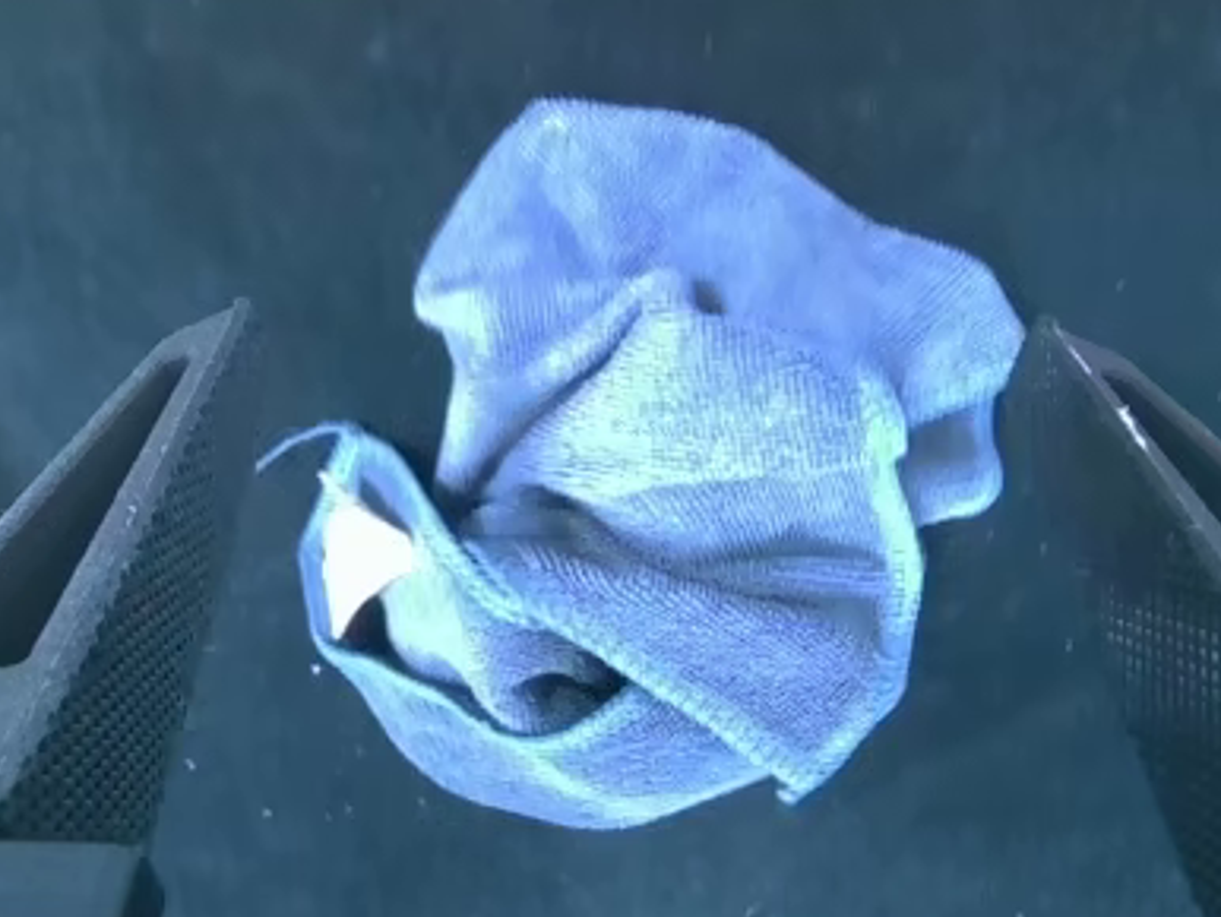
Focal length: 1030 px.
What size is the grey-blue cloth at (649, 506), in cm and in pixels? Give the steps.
Physical size ≈ 14.3 cm
Edge pixels: (503, 809), (807, 179)
Apparent size = sqrt((807 - 503)^2 + (809 - 179)^2) = 700 px
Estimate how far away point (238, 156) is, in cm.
20.6
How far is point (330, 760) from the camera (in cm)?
24.5
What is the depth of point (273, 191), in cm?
20.8
